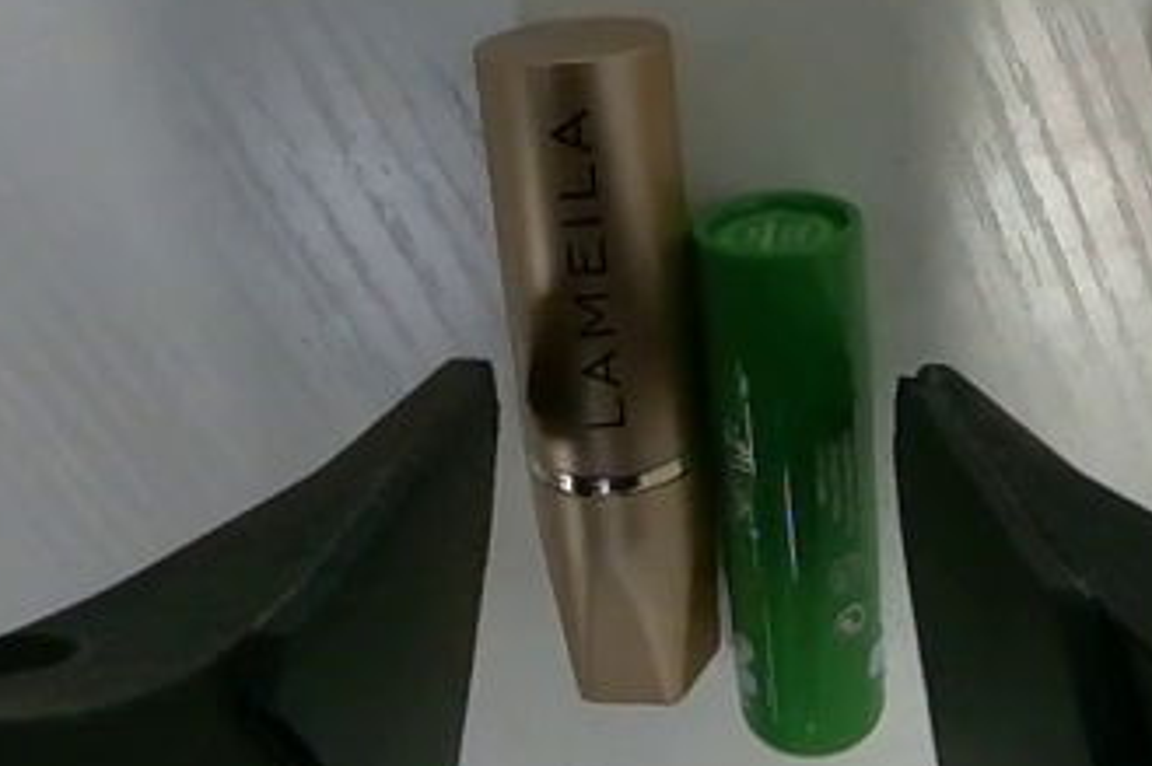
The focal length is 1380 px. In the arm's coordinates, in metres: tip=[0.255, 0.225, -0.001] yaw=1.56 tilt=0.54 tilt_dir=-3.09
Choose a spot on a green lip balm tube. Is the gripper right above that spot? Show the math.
Green lip balm tube: at (775, 253)
Spot straight below the gripper: (692, 391)
Error right in the picture ≈ 0.009 m
Error up in the picture ≈ 0.019 m
Picture right, in the arm's axes = (cos(yaw), sin(yaw)) = (cos(1.56), sin(1.56)) = (0.011, 1.000)
Picture up, in the arm's axes = (-sin(yaw), cos(yaw)) = (-1.000, 0.011)
Move = error right · picture right + error up · picture up = 0.009 · (0.011, 1.000) + 0.019 · (-1.000, 0.011) = (-0.019, 0.009) m
Target = tip + move = (0.255, 0.225) + (-0.019, 0.009) = (0.236, 0.234) m
Distance to move = √((-0.019)² + 0.009²) = 0.021 m
Lined up (within 0.02 m)? 0.021 ≥ 0.02, so no
